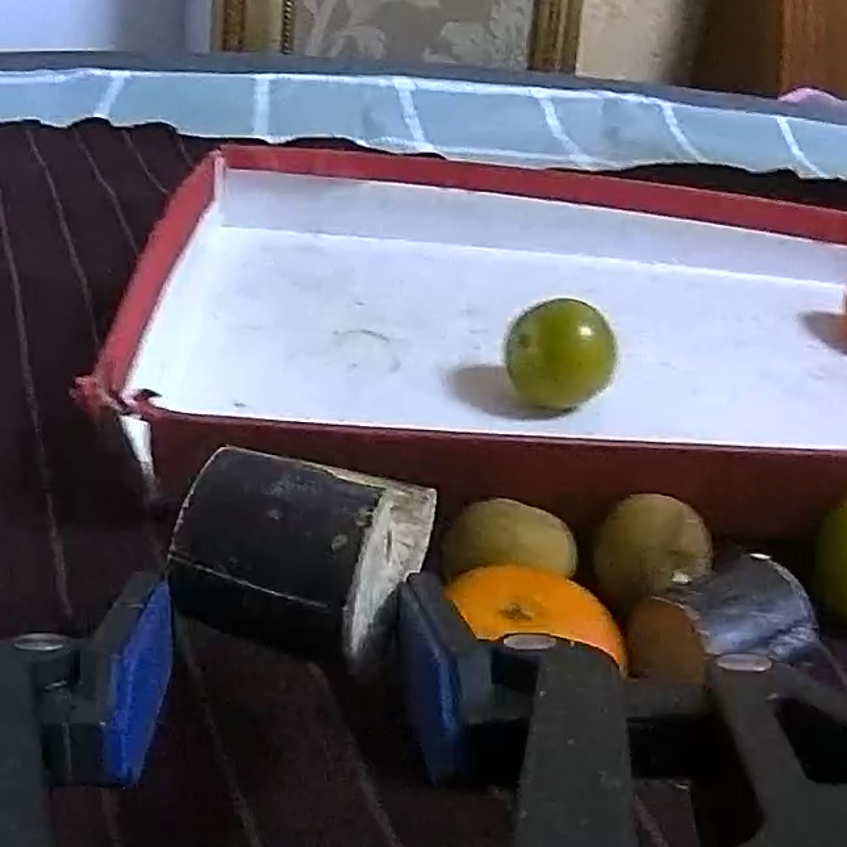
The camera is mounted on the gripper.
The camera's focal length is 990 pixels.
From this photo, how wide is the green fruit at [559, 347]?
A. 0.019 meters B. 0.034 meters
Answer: B
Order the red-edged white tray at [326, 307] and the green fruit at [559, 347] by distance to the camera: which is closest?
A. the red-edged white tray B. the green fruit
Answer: B
